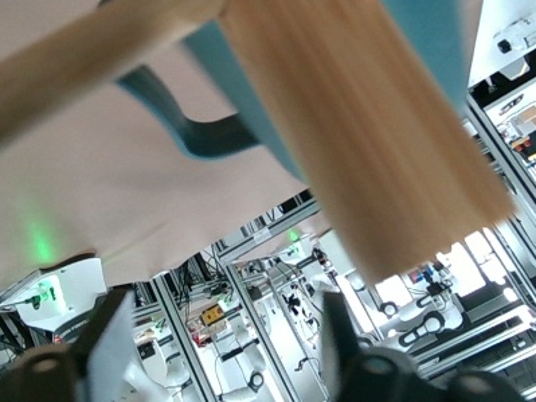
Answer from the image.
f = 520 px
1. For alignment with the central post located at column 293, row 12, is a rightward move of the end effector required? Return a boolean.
true
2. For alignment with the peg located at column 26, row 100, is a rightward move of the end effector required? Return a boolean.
false
